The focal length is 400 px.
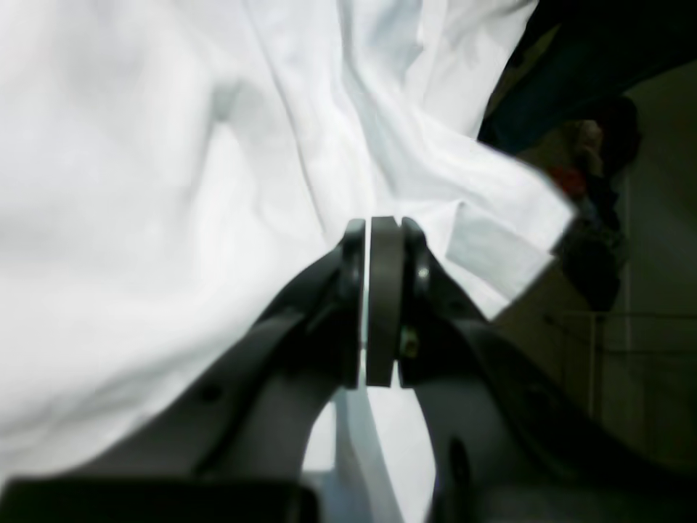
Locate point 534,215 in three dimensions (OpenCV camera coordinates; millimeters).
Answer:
(82, -20, 167)

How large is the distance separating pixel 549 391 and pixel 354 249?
54mm

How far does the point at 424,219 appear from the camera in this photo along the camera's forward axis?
159 mm

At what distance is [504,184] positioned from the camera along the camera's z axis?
0.525 ft

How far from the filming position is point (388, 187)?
6.47 inches

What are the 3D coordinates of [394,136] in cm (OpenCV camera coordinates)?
(1.8, -4.8, 15.0)

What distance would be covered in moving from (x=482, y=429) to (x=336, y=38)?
4.97 inches

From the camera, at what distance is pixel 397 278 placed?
9.5cm

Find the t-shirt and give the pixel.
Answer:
(131,219)

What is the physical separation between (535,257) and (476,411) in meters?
0.130

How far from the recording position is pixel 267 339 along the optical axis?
0.244 ft

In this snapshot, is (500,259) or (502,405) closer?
(502,405)

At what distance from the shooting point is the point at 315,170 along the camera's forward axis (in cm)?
14.8

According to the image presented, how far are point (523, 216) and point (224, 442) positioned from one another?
0.496 feet

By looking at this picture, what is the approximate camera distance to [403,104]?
14.5cm

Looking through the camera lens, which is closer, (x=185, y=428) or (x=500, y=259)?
(x=185, y=428)

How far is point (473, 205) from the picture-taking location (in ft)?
0.523

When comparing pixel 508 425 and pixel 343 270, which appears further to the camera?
pixel 343 270
